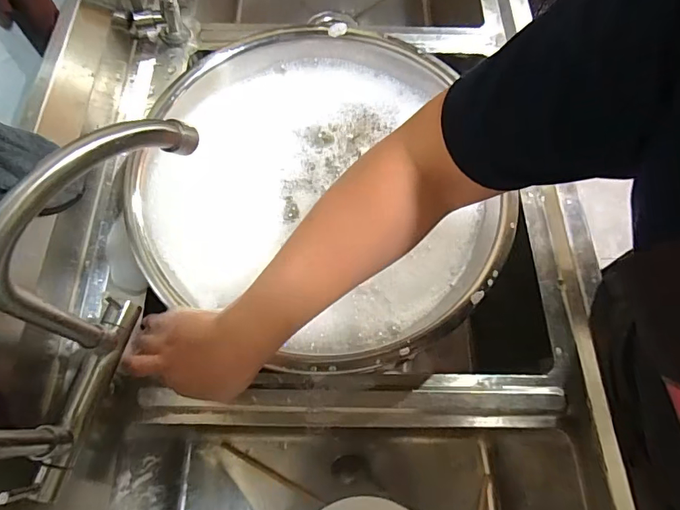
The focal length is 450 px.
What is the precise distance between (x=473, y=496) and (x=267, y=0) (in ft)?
3.246

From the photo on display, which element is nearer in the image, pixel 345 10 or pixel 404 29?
pixel 404 29

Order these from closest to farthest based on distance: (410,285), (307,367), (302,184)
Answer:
(307,367) → (410,285) → (302,184)

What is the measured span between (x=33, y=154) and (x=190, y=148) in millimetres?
215

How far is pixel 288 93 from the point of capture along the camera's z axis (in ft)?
1.921

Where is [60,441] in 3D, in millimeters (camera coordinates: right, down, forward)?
(-228, 149, 374)

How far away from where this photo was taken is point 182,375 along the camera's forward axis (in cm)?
41.1

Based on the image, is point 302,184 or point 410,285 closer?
point 410,285

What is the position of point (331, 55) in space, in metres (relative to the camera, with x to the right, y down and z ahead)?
(-0.013, -0.283, 0.608)

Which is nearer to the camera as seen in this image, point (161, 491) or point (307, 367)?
point (307, 367)

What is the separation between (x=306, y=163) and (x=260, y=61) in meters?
0.175

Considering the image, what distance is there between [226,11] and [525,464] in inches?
40.75

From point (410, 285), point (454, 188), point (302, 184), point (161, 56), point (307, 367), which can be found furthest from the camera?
point (161, 56)

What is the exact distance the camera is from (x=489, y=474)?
67.3 cm

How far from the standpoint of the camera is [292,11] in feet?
3.113

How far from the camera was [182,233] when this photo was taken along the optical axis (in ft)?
1.673

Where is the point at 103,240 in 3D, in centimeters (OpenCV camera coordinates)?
(-28.0, -1.9, 52.0)

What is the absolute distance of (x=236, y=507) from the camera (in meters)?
0.641

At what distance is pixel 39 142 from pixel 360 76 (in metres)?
0.398

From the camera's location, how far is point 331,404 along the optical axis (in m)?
0.480

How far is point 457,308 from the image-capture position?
18.41 inches

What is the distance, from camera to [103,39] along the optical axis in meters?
0.598

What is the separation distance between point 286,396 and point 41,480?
21.6cm
